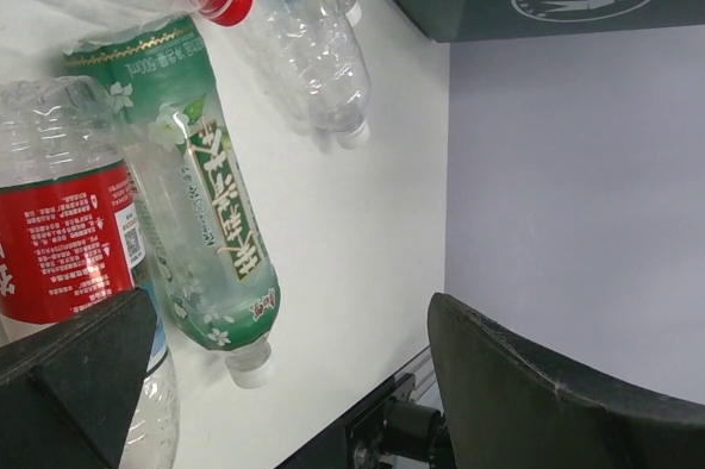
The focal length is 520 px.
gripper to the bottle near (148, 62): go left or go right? The bottle near (148, 62)? left.
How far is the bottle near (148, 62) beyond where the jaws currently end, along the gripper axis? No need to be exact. 12 cm forward.
